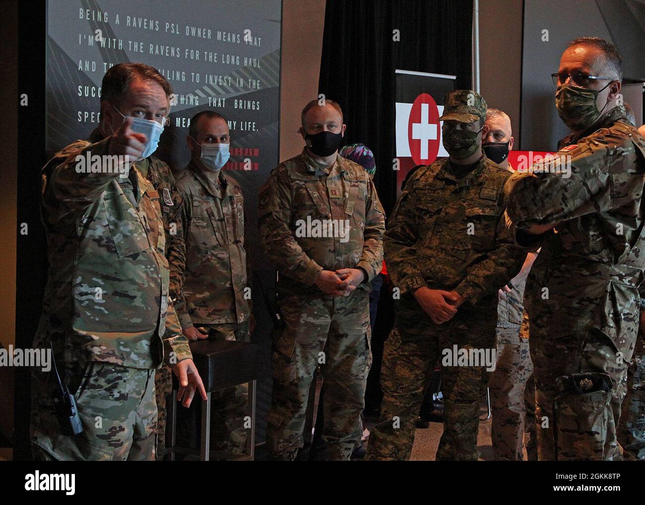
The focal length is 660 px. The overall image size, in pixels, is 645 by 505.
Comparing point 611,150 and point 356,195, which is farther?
point 356,195

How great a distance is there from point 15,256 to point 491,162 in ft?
8.34

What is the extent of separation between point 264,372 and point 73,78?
190cm

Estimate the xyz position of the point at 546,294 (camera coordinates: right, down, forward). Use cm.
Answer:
(78, 15, 229)

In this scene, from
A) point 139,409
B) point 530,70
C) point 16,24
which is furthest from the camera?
point 530,70

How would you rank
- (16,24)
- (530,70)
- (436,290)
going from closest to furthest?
(436,290) < (16,24) < (530,70)

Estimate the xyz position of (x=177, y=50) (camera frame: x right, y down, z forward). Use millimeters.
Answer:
(-764, -1062, 3482)

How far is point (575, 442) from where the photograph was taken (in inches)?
84.9

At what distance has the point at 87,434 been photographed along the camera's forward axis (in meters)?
1.80

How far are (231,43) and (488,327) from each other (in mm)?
2128

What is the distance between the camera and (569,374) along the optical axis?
2.20 metres

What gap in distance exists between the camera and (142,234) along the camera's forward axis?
193cm

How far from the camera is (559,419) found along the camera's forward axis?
7.22 feet

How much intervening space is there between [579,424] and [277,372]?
157 cm

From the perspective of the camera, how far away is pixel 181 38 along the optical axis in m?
3.49

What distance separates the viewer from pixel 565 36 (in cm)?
627

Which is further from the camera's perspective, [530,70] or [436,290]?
[530,70]

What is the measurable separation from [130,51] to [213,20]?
0.55 m

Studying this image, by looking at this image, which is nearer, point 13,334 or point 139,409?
point 139,409

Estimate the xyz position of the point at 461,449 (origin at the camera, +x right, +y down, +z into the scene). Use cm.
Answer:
(57, 81, 271)

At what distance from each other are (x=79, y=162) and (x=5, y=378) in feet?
7.89

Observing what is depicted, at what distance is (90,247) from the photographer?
6.02 feet
